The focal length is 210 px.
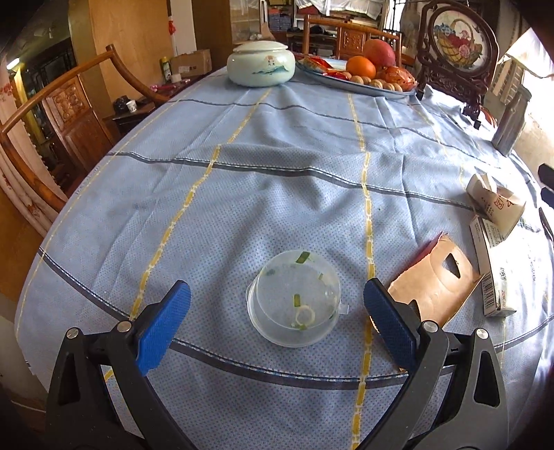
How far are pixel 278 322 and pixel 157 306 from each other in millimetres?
56

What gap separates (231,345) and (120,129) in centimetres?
189.2

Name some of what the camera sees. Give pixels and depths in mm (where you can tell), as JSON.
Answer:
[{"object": "pale lidded jar", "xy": [260, 65], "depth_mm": 305}, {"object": "wooden chair", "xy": [51, 113]}, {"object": "clear plastic cup", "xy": [295, 299]}, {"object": "crushed paper cup", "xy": [494, 202]}, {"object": "small white box", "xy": [492, 270]}]

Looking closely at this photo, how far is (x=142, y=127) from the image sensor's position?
25.6 centimetres

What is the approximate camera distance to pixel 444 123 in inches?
12.76

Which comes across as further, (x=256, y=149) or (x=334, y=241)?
(x=256, y=149)

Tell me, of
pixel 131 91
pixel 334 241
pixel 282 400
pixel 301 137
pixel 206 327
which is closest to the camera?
pixel 282 400

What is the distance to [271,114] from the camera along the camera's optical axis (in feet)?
0.876

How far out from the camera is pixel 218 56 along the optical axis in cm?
167.0

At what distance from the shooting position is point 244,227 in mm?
155

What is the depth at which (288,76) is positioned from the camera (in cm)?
34.5

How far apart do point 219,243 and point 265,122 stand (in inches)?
6.96

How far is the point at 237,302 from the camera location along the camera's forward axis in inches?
4.83

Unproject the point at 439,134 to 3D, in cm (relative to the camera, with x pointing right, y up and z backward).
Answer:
(29.0, 15.7, -27.7)

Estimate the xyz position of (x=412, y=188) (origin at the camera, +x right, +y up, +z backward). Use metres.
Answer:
(0.139, 0.034, -0.188)

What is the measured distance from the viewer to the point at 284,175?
0.189 m

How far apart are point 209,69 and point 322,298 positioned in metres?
2.364

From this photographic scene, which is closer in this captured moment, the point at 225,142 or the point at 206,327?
the point at 206,327
